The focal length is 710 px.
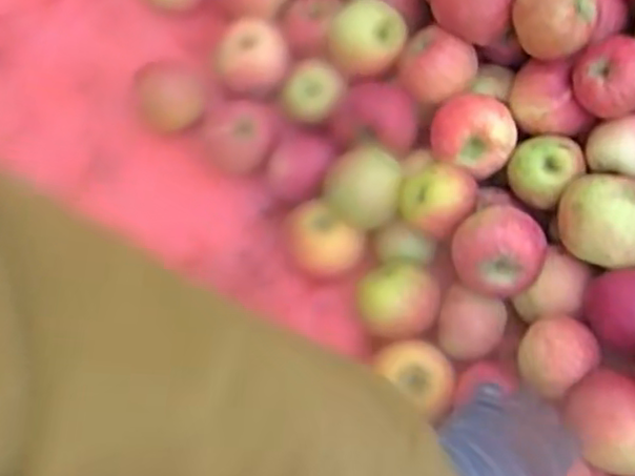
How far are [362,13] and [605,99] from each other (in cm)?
24.4

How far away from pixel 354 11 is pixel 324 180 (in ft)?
0.563

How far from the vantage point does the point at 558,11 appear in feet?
1.876

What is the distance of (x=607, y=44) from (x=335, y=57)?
0.847 feet

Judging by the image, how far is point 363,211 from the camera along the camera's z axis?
25.41 inches

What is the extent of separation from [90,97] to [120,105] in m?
0.032

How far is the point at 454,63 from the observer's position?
649 millimetres

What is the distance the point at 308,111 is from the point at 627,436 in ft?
1.335

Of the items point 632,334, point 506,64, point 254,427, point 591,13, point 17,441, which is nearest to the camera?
point 17,441

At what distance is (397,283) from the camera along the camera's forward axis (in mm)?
607

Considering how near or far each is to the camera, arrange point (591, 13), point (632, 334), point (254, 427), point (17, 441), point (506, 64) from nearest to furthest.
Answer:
point (17, 441) < point (254, 427) < point (632, 334) < point (591, 13) < point (506, 64)

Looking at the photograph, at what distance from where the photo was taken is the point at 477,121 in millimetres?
616

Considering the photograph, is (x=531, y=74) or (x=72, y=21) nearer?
(x=531, y=74)

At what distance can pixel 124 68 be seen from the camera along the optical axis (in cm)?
75.7

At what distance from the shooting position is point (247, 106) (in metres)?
0.699

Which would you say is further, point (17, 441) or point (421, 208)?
point (421, 208)

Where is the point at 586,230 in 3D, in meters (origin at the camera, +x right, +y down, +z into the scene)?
(0.212, -0.006, 0.557)

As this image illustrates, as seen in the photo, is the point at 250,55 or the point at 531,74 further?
the point at 250,55

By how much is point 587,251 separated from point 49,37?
574 millimetres

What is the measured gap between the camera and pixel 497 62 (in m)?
0.685

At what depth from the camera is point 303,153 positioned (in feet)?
2.233

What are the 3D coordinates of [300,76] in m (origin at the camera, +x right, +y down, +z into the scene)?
(-0.018, -0.164, 0.713)

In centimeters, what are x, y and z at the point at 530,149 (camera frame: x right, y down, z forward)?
(18.6, -7.7, 61.7)
